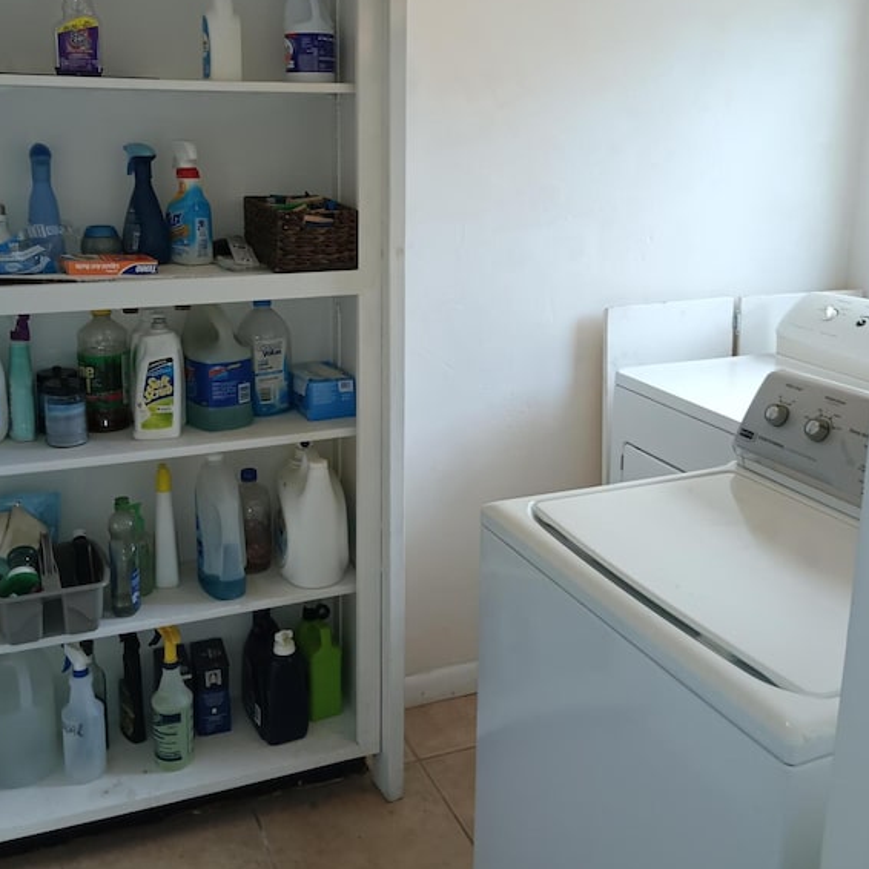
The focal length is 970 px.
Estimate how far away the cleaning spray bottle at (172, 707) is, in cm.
206.6
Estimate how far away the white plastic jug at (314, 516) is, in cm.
210.9
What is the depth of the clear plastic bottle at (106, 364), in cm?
197.9
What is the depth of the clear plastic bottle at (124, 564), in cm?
199.1
